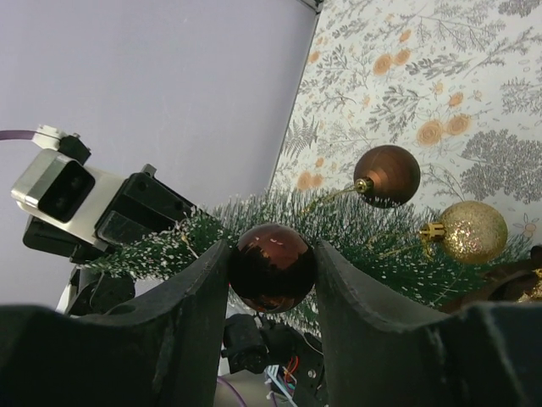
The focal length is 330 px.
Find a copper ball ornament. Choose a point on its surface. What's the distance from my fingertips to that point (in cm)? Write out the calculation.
Where the fingertips would meet: at (270, 250), depth: about 14.9 cm
Copper ball ornament: at (386, 173), depth: about 23.6 cm
Ahead = object depth - fingertip depth = 23.6 - 14.9 = 8.7 cm
Right of the fingertips: about 8.2 cm
Down from the fingertips: about -4.3 cm
Total distance = sqrt(ahead^2 + right^2 + down^2) = sqrt(8.7^2 + 8.2^2 + (-4.3)^2) = 12.7 cm
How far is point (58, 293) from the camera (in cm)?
67.7
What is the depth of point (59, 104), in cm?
61.9
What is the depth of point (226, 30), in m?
0.755
